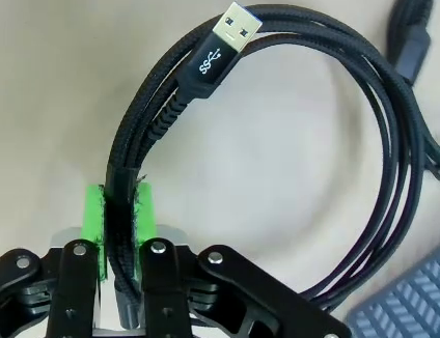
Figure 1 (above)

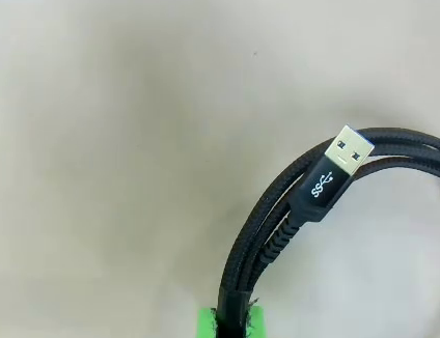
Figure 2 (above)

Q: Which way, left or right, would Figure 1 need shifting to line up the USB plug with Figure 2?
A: right
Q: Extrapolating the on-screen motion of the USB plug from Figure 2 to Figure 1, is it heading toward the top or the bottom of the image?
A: the top
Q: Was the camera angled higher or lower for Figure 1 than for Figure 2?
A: lower
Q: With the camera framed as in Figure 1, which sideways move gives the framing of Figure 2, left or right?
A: left
